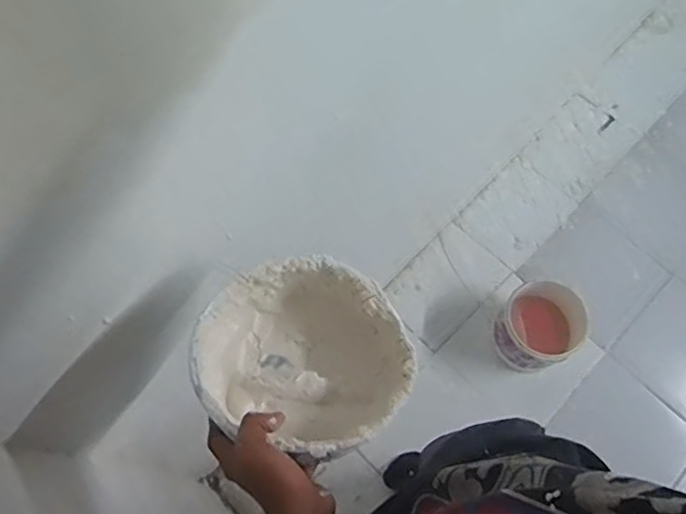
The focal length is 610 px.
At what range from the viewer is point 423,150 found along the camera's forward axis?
1562 mm

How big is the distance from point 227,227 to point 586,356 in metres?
0.875

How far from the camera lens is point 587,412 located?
1380 millimetres

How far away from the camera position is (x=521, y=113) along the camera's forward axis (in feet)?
5.294

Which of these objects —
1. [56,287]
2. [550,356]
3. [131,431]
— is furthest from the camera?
[550,356]

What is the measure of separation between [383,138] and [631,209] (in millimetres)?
658

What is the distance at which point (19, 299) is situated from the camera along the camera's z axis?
0.493 meters

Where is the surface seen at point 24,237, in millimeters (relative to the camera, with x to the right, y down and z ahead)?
(-243, -15, 472)

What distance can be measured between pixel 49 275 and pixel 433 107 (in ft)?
4.147

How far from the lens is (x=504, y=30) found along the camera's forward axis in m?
1.570

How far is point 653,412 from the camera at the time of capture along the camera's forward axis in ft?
4.578

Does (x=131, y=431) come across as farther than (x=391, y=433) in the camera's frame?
No

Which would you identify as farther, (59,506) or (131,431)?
(131,431)

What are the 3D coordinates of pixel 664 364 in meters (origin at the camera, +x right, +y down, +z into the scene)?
(0.789, 0.264, 1.483)

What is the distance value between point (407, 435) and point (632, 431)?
0.511m

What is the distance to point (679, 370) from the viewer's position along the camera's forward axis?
1.470 m

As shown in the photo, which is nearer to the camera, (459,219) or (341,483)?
(341,483)

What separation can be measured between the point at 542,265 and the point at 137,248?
118.0 centimetres

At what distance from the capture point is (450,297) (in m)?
1.494

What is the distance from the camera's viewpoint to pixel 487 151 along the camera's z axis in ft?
5.203

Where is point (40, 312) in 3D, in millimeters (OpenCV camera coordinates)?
(-254, 46, 520)

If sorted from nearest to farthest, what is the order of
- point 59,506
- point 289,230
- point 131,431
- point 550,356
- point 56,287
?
point 56,287 < point 59,506 < point 131,431 < point 550,356 < point 289,230

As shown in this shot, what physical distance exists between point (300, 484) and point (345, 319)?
18.2 cm
